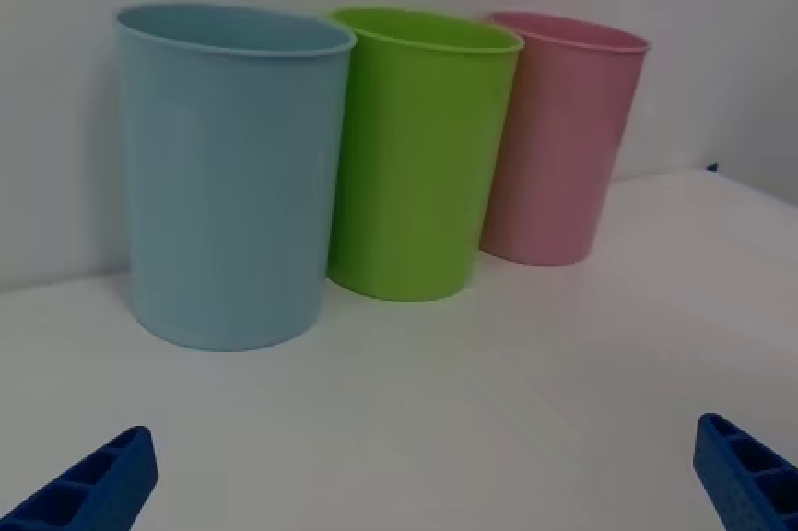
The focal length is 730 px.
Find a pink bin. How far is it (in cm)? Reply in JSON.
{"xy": [561, 135], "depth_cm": 67.1}
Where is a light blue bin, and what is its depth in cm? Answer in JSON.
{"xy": [229, 176], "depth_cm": 47.3}
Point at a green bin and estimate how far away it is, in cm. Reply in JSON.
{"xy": [421, 152], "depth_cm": 57.3}
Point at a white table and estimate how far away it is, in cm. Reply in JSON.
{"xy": [452, 474], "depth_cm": 45.4}
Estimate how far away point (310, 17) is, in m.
0.568
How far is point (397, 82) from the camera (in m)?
0.549
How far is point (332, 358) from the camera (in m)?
0.547
